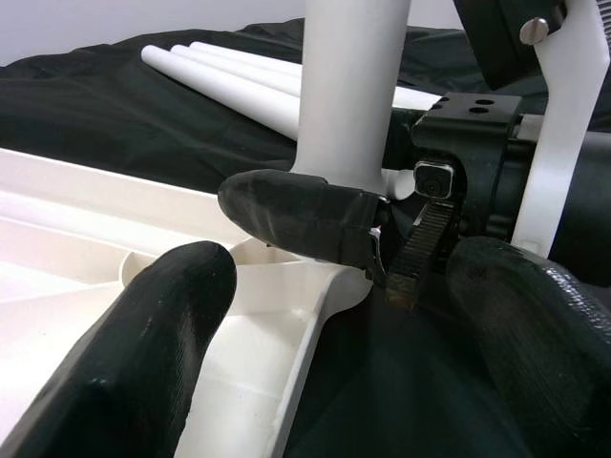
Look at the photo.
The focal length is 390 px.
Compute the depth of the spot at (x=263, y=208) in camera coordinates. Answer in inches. Approximately 5.0 inches.
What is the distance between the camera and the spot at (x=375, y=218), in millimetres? Approximately 112 millimetres.
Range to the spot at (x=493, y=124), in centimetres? Approximately 11.3 centimetres.
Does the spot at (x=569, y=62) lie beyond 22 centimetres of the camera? No.
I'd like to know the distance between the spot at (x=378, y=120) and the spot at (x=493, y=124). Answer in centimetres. Approximately 4.4 centimetres.
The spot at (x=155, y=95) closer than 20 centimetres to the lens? No.
